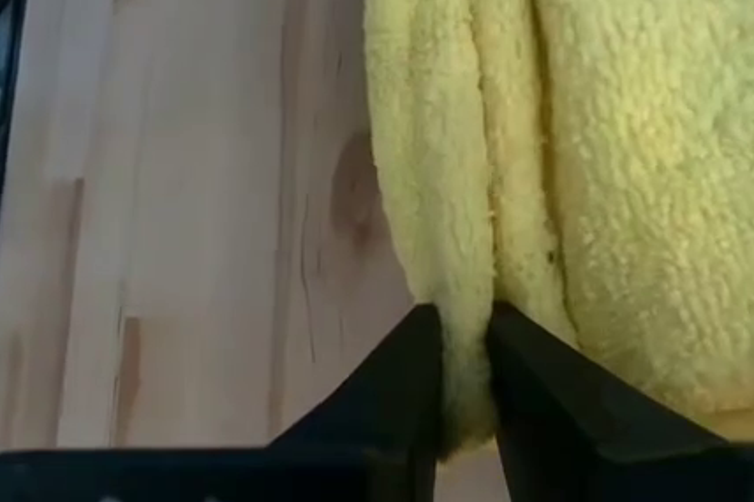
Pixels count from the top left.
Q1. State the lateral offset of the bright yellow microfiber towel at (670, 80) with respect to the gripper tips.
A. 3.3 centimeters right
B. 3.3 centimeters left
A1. A.

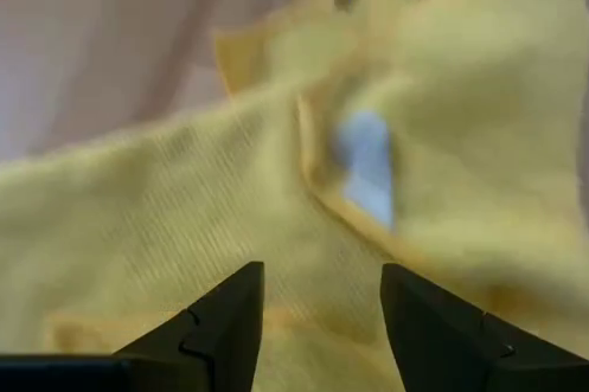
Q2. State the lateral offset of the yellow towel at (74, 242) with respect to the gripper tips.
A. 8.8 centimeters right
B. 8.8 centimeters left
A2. B.

